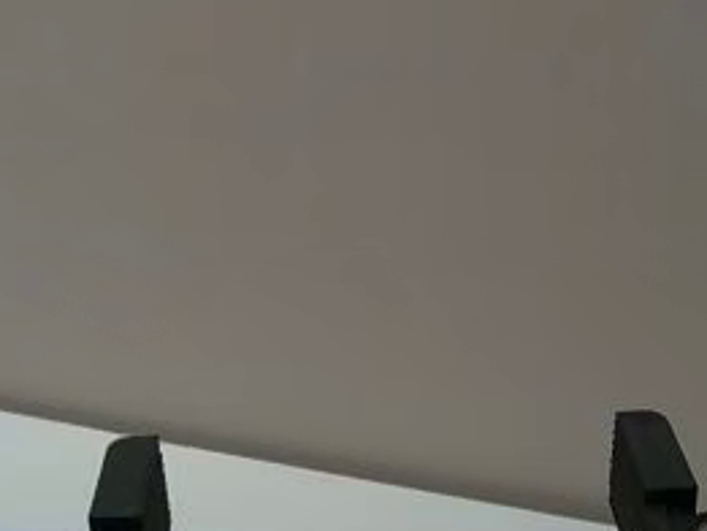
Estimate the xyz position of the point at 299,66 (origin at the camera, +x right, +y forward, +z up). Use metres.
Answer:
(-0.020, 0.390, 0.074)

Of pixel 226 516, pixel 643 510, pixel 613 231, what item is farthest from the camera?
pixel 226 516

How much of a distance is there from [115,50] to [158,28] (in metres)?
0.022

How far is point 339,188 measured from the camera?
16.03 inches

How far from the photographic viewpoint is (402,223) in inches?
15.97

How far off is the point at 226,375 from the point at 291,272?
6.2cm

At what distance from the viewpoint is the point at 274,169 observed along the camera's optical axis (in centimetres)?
41.2

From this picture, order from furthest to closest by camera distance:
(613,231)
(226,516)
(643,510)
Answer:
(226,516), (613,231), (643,510)

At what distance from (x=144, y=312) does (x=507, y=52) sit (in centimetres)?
19.6

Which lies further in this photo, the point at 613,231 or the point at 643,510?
the point at 613,231

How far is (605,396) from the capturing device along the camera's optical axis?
0.413 metres

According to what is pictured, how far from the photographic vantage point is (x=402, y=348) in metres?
0.430

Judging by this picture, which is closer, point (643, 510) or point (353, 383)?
point (643, 510)

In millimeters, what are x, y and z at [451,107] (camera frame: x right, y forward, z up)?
(35, 380, 57)

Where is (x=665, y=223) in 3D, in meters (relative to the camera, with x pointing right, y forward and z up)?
(0.110, 0.375, 0.015)

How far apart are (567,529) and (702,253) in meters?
0.126

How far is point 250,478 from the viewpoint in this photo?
45.4 centimetres

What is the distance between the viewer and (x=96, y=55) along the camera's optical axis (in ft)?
1.358

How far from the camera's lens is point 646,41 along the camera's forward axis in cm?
35.0

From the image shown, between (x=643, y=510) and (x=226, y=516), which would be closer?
(x=643, y=510)

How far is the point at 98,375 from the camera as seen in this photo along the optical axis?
1.589ft

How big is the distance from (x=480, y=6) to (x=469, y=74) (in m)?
0.025

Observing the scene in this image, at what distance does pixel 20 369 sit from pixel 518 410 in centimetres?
23.0
